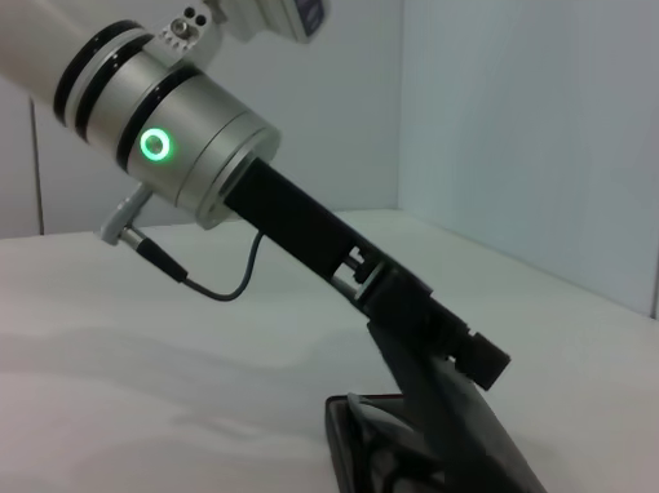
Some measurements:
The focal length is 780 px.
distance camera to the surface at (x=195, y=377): 50.5 centimeters
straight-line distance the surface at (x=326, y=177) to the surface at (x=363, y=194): 5.6 centimeters
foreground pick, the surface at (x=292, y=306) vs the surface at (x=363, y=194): The surface at (x=292, y=306)
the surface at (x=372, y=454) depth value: 39.0 centimeters
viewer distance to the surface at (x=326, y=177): 94.9 centimeters
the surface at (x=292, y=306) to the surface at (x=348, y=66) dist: 38.9 centimeters
